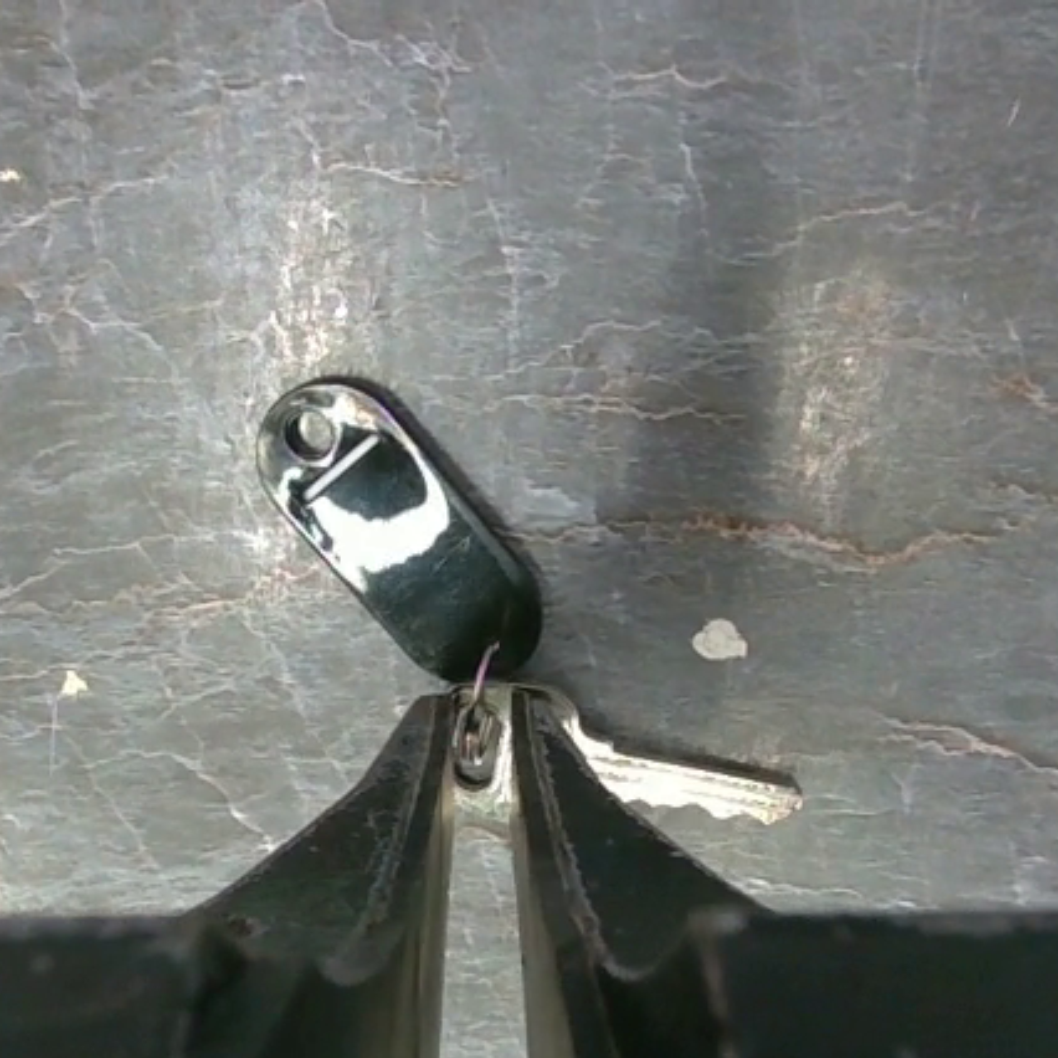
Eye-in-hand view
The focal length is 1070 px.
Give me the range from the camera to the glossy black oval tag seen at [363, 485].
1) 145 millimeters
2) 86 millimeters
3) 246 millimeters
1) 145 millimeters
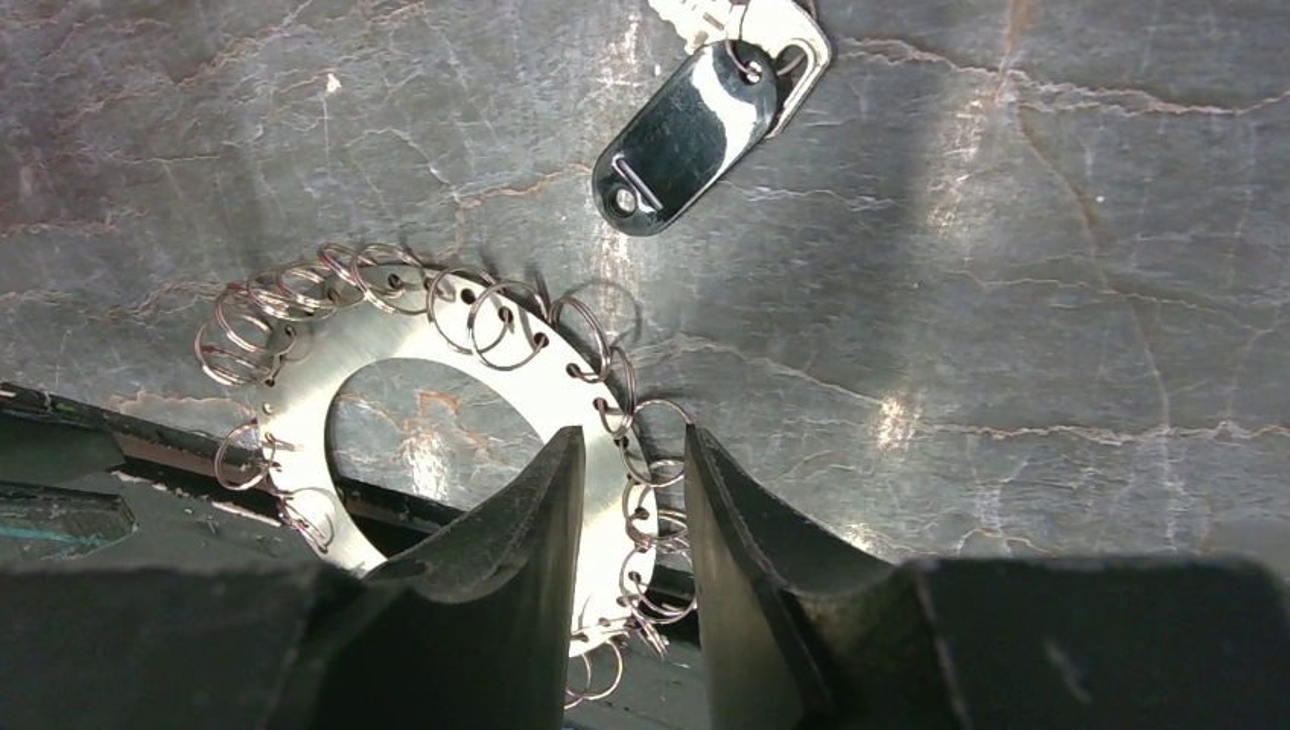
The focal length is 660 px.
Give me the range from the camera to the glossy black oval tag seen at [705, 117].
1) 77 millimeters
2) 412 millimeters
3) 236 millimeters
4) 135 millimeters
4) 135 millimeters
